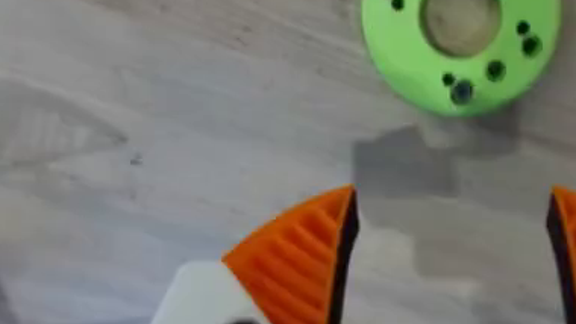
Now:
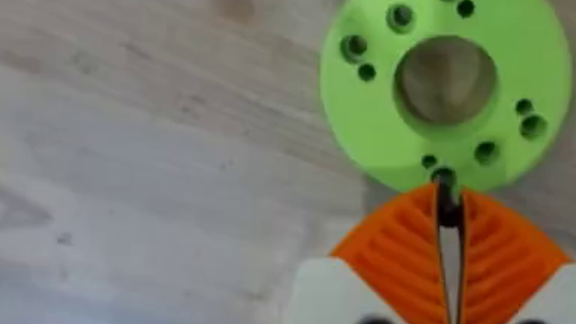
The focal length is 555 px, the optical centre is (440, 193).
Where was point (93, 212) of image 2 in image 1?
[160, 134]
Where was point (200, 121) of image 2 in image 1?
[249, 49]
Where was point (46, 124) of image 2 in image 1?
[128, 56]
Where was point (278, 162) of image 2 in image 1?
[311, 83]
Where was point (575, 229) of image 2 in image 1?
[564, 136]
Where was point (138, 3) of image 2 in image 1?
out of view
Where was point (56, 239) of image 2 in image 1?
[130, 161]
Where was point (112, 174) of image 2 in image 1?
[178, 99]
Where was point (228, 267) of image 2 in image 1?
[268, 182]
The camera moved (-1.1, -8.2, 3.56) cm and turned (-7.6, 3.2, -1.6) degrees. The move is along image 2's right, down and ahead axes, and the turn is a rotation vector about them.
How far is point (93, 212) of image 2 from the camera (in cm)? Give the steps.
Match in image 1: (160, 134)
Lens distortion: small
With the camera's turn undone = (160, 134) rotated by (7.6, -3.2, 1.6) degrees = (115, 46)
Shift in y = 46 - 212 = -166 px
Pixels from centre = 46 - 193 = -147 px
Depth = (focal length * move down - pixels from centre * move ahead) / shift = (555 * (-8.2) - (-147) * 3.56) / (-166) = (-4551 - (-523.32)) / (-166) = -4027.68 / (-166) = 24.3 cm
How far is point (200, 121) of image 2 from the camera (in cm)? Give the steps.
Match in image 1: (249, 49)
Lens distortion: small
With the camera's turn undone = (249, 49) rotated by (7.6, -3.2, 1.6) degrees = (209, -43)
Shift in y = -43 - 121 = -164 px
Pixels from centre = -43 - 193 = -236 px
Depth = (focal length * move down - pixels from centre * move ahead) / shift = (555 * (-8.2) - (-236) * 3.56) / (-164) = (-4551 - (-840.16)) / (-164) = -3710.84 / (-164) = 22.6 cm
